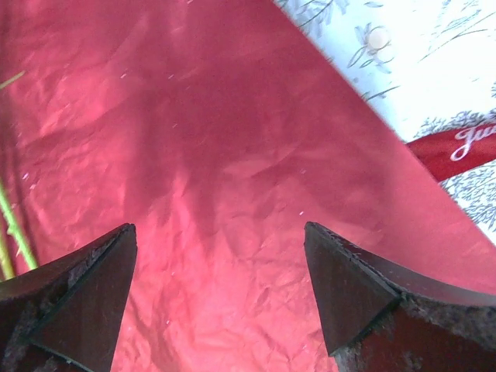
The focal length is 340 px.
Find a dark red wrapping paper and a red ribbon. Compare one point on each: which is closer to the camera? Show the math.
Dark red wrapping paper: pixel (185, 125), depth ≈ 18.3 cm
Red ribbon: pixel (452, 151), depth ≈ 15.6 cm
Compare the depths: 15.6 < 18.3
Closer: red ribbon
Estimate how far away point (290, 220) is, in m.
0.192
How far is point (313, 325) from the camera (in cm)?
21.9
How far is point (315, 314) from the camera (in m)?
0.215
